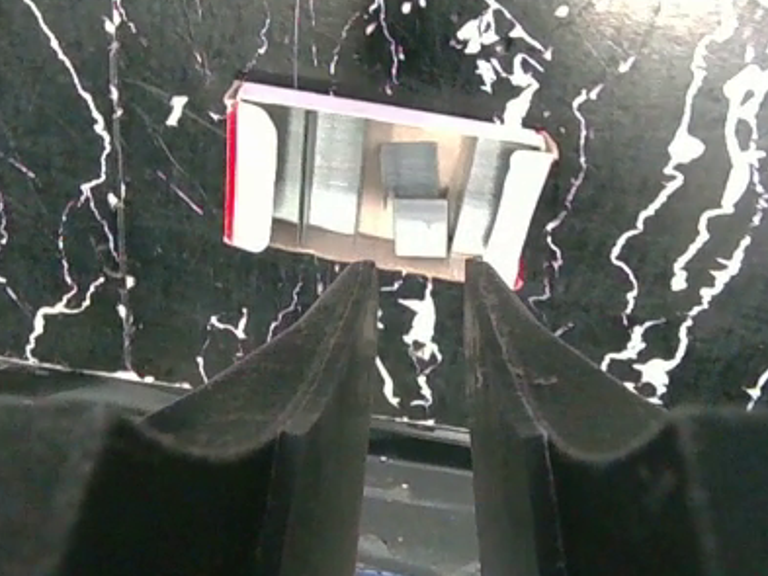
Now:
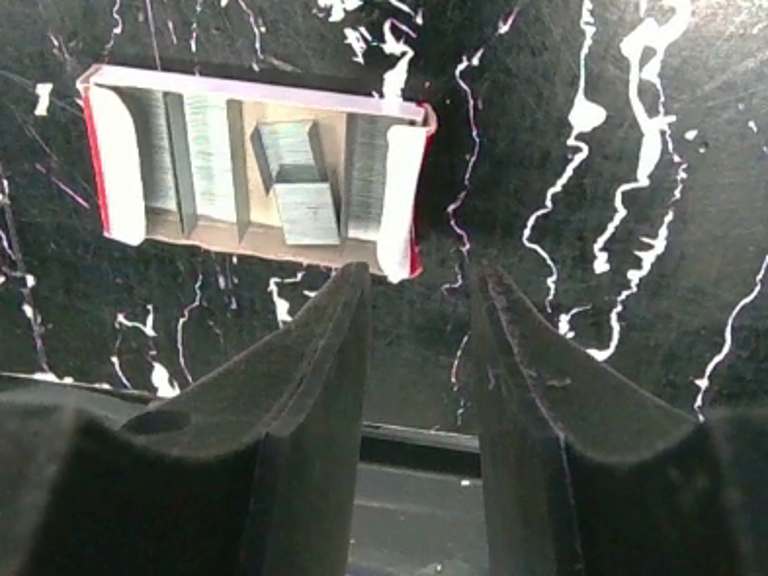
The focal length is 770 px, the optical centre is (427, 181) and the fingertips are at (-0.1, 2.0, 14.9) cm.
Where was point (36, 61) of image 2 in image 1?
[176, 75]
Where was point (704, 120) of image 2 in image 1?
out of view
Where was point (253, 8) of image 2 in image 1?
[395, 37]
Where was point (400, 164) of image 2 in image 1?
[519, 185]
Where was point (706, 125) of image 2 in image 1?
out of view
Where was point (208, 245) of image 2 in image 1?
[322, 253]
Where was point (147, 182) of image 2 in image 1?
[277, 193]
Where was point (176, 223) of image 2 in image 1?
[294, 232]
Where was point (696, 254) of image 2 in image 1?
[764, 275]
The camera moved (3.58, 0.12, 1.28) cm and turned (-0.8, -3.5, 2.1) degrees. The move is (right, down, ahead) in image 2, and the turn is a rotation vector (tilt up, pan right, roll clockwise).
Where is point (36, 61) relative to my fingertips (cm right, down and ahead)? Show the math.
Same point in image 1: (176, 75)
Lens distortion: small
Without the rotation = (176, 75) rotated by (0.8, 3.5, -2.1) degrees = (223, 74)
Parallax in x = 223 - 36 = 187 px
Pixels from centre = 223 - 427 = -204 px
Depth = (focal length * move right - pixels from centre * move ahead) / parallax = (770 * 3.58 - (-204) * 1.28) / 187 = (2756.6 - (-261.12)) / 187 = 3017.72 / 187 = 16.1 cm
Right of the camera = (x - centre x) * depth / focal length = (36 - 427) * 16.1 / 770 = -8.2 cm
Down from the camera = (y - centre y) * depth / focal length = (61 - 181) * 16.1 / 770 = -2.5 cm
Offset = (right, down, depth) - fingertips = (-8.2, -2.5, 16.1) - (-0.1, 2.0, 14.9) = (-8.1, -4.5, 1.2) cm
Between the fingers? no
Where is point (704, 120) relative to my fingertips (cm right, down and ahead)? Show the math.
Same point in image 1: out of view, so can't triangulate
Depth by eye: about 15.3 cm
Right of the camera = (x - centre x) * depth / focal length = (704 - 427) * 15.3 / 770 = 5.5 cm
Down from the camera = (y - centre y) * depth / focal length = (120 - 181) * 15.3 / 770 = -1.2 cm
Offset = (right, down, depth) - fingertips = (5.5, -1.2, 15.3) - (-0.1, 2.0, 14.9) = (5.6, -3.2, 0.4) cm
Between the fingers? no
